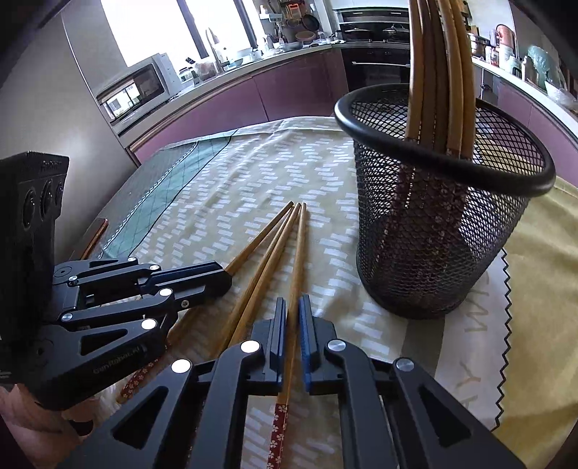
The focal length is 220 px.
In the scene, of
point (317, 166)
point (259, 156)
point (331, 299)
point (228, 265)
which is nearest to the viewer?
point (331, 299)

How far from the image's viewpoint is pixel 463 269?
0.221 feet

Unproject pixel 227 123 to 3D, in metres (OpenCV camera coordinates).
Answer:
(-0.274, -0.550, 0.826)

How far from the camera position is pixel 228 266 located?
0.153m

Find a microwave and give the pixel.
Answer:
(139, 90)

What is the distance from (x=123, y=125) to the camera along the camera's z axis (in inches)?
22.79

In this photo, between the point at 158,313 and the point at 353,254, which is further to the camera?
the point at 353,254

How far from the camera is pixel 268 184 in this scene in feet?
0.687

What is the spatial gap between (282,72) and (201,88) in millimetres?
677

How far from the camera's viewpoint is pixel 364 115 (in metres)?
0.080

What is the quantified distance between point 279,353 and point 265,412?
0.051 meters

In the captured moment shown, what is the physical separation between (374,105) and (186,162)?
1.048 ft

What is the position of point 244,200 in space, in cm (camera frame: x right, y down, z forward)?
(-4.3, -4.7, 20.4)

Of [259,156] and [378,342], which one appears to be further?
[259,156]

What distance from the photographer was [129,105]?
564 mm

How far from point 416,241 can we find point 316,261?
0.260 feet

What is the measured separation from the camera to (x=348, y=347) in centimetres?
7.6

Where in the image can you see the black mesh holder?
(441, 231)

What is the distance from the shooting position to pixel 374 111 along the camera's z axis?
0.083 metres
